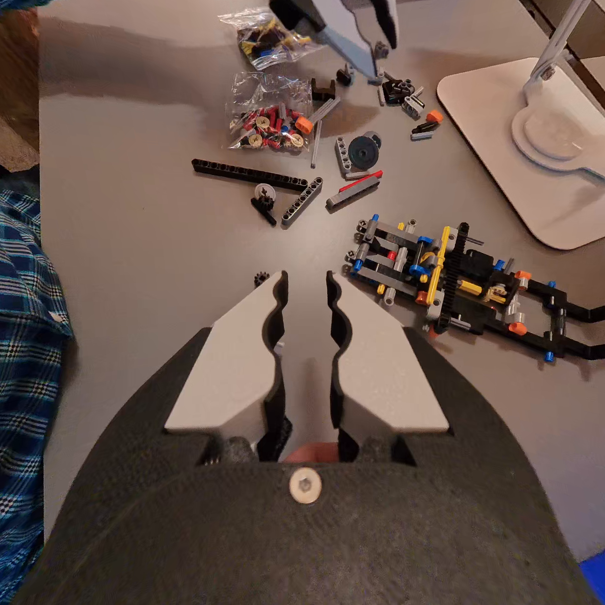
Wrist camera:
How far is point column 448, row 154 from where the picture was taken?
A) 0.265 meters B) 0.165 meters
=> A
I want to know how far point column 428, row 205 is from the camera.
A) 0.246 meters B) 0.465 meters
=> A
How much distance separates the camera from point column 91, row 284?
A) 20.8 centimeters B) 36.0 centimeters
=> A
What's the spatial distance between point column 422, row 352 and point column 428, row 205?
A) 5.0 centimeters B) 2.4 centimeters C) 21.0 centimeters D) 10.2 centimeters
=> C
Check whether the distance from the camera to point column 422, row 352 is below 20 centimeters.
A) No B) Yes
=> B
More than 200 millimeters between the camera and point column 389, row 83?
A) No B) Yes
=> B
